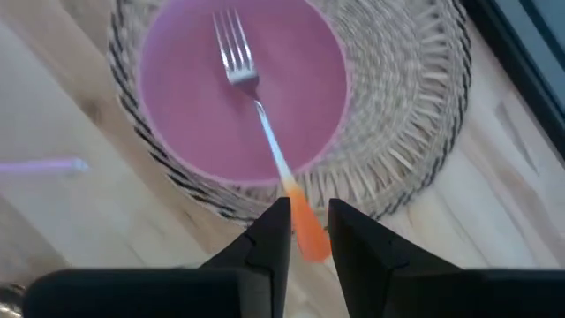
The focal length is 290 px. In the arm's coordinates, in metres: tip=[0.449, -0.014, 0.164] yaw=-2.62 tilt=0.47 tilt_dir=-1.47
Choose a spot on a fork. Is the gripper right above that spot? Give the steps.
Fork: at (236, 64)
Going straight down, the gripper lands at: (259, 191)
Gap right in the image ≈ -0.025 m
Gap up in the image ≈ 0.108 m
Image right, in the arm's axes = (cos(yaw), sin(yaw)) = (cos(-2.62), sin(-2.62)) = (-0.867, -0.498)
Image up, in the arm's axes = (-sin(yaw), cos(yaw)) = (0.498, -0.867)
Move = gap right · image right + gap up · image up = -0.025 · (-0.867, -0.498) + 0.108 · (0.498, -0.867) = (0.075, -0.081) m
New position = tip + move = (0.449, -0.014) + (0.075, -0.081) = (0.524, -0.095) m
Distance to move = √(0.075² + (-0.081)²) = 0.110 m
Lined up (within 0.02 m)? 0.110 ≥ 0.02, so no
